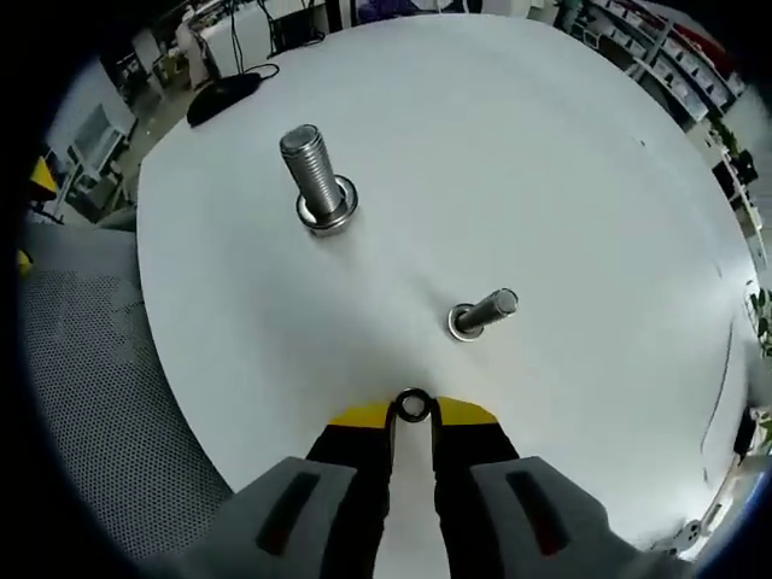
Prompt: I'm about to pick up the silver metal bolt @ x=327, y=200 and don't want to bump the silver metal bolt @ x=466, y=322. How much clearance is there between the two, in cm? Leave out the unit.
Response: 7.3

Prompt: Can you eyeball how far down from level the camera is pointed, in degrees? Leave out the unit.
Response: 75

